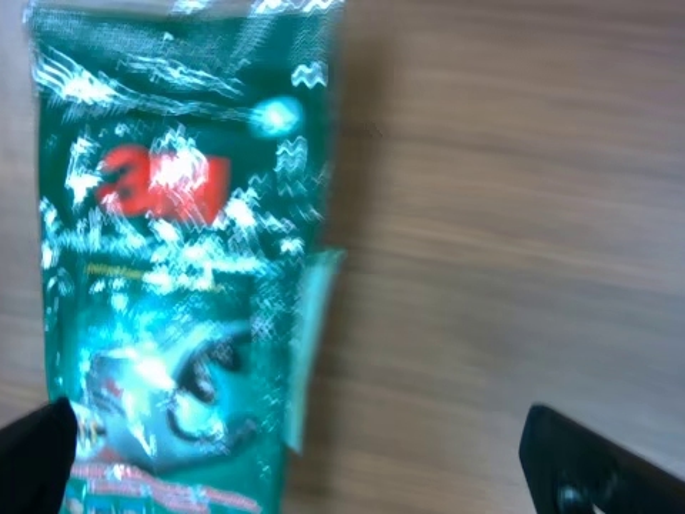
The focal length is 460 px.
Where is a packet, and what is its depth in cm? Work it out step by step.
Location: (186, 99)
Edge pixels: (43, 256), (306, 256)
Size in the image = 306 - 43 = 263 px
Actual size ≈ 12.1 cm
Depth = focal length * actual size / size in the image = 460 * 12.1 / 263 = 21.2 cm
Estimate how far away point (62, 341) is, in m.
0.217
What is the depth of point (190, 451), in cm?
22.1
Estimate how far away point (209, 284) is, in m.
0.202
